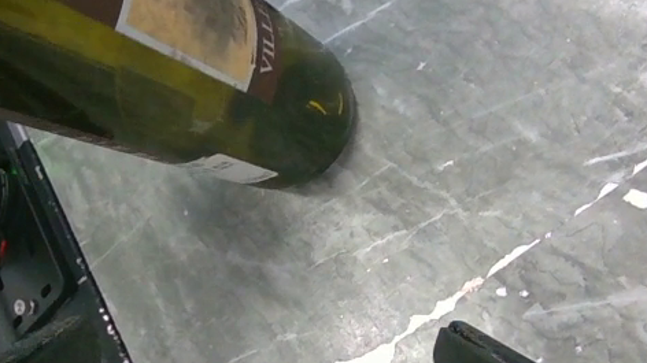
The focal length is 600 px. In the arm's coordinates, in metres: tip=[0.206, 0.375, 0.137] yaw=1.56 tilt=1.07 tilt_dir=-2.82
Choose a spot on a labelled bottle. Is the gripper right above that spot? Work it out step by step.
Labelled bottle: at (95, 37)
Where the gripper would land: (428, 330)
Gap right in the image: about -0.039 m
Gap up in the image: about 0.078 m
Image right, in the arm's axes = (cos(yaw), sin(yaw)) = (cos(1.56), sin(1.56)) = (0.011, 1.000)
Image up, in the arm's axes = (-sin(yaw), cos(yaw)) = (-1.000, 0.011)
Move = gap right * image right + gap up * image up = -0.039 * (0.011, 1.000) + 0.078 * (-1.000, 0.011) = (-0.078, -0.038) m
Target = tip + move = (0.206, 0.375) + (-0.078, -0.038) = (0.128, 0.337) m
Length of the move = sqrt((-0.078)^2 + (-0.038)^2) = 0.087 m
Lined up (within 0.02 m)? 0.087 >= 0.02, so no
